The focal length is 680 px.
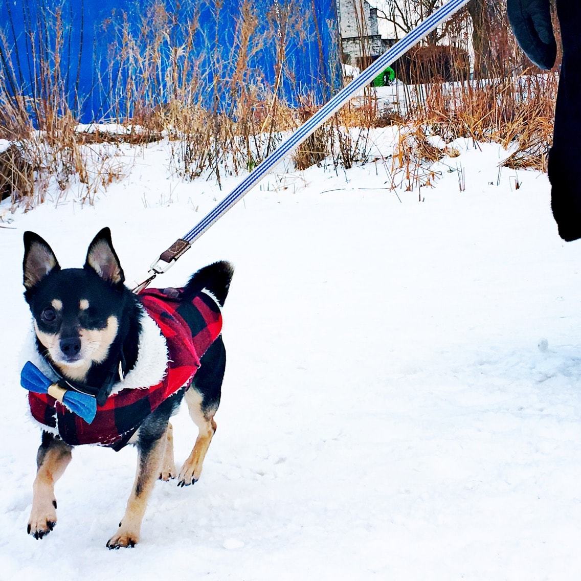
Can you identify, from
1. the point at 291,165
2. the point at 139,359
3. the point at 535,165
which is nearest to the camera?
the point at 139,359

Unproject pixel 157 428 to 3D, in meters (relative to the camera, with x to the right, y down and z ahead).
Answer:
(-0.39, 0.41, 2.02)

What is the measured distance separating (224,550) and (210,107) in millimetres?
6401

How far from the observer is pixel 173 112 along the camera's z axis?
7.71 metres

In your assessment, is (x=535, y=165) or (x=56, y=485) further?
(x=535, y=165)

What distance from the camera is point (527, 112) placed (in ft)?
21.1

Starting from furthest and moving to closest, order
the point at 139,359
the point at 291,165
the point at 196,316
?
the point at 291,165 → the point at 196,316 → the point at 139,359

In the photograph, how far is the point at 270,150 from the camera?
713 cm

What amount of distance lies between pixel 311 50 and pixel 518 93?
7.85ft

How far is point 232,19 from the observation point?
8547 millimetres

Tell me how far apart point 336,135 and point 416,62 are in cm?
110

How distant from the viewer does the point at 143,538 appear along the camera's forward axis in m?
1.98

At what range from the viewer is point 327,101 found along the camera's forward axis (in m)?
7.29

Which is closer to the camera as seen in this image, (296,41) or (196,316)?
(196,316)

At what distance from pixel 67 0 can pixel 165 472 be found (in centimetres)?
746

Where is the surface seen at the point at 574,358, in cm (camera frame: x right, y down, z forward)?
(120, 29, 287)

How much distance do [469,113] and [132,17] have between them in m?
4.47

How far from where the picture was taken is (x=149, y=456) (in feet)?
6.58

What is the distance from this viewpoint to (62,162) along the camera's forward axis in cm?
705

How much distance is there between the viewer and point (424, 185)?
622cm

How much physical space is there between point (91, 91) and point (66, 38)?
157cm

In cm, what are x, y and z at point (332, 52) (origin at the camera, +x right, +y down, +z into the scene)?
(44, -250, 718)
